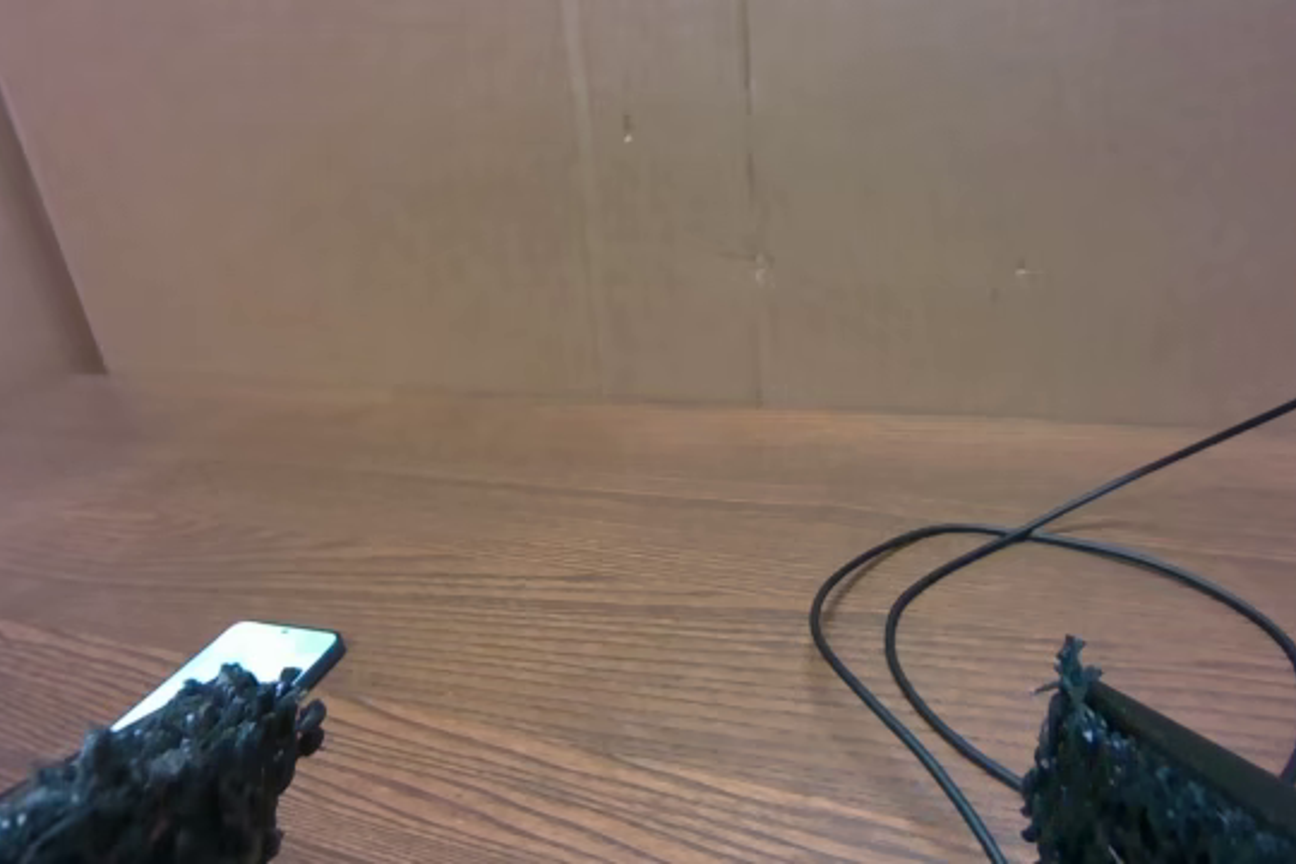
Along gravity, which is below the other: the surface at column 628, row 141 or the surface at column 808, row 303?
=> Of the surface at column 628, row 141 and the surface at column 808, row 303, the surface at column 808, row 303 is lower.
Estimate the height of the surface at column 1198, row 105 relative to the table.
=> The surface at column 1198, row 105 is 21.5 centimeters above the table.
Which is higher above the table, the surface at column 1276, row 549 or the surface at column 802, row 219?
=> The one that's higher is the surface at column 802, row 219.
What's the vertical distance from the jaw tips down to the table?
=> The tool tip's height over the table is 19.2 centimeters.
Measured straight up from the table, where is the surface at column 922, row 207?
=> Measured up from the table, the surface at column 922, row 207 is at 15.9 centimeters.
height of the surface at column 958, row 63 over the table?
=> Measured up from the table, the surface at column 958, row 63 is at 25.2 centimeters.
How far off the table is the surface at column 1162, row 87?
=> Measured up from the table, the surface at column 1162, row 87 is at 22.8 centimeters.
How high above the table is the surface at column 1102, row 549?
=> Measured up from the table, the surface at column 1102, row 549 is at 0.0 centimeters.
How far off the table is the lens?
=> The lens's height over the table is 26.2 centimeters.
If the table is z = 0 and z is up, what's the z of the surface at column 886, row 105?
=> Relative to the table, the height of the surface at column 886, row 105 is 23.0 centimeters.
